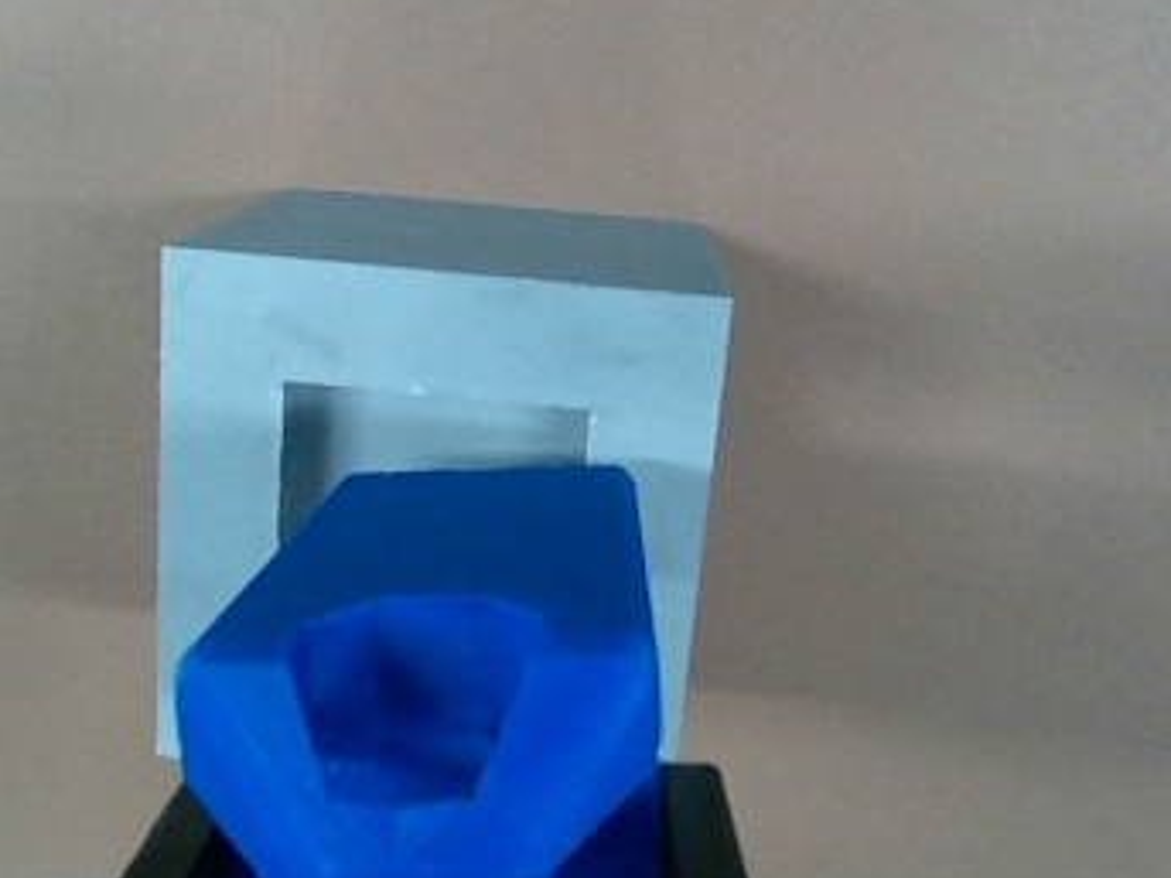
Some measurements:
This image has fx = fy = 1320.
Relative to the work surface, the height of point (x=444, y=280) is 78 mm.
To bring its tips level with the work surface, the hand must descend 143 mm.
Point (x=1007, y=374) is 0 mm above the work surface.
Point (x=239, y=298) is 79 mm above the work surface.
